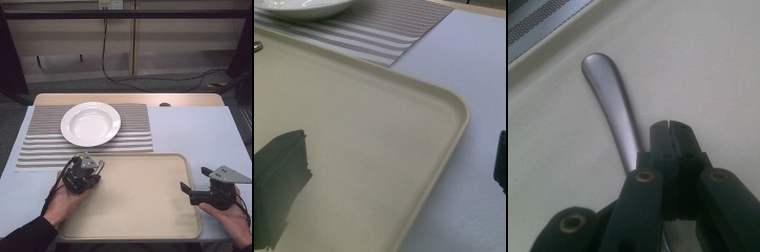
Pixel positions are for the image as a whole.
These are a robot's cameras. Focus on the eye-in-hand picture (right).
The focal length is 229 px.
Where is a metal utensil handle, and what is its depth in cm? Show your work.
Location: (614, 105)
Opposite edges: (604, 115), (629, 104)
Apparent size = √((629 − 604)² + (115 − 104)²) = 27 px
Real size ≈ 1.5 cm
Distance from the camera = focal length × real size / apparent size = 229 × 1.5 / 27 = 12.7 cm
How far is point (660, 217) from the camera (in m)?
0.06
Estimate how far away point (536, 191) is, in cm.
11.0
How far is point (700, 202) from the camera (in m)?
0.07
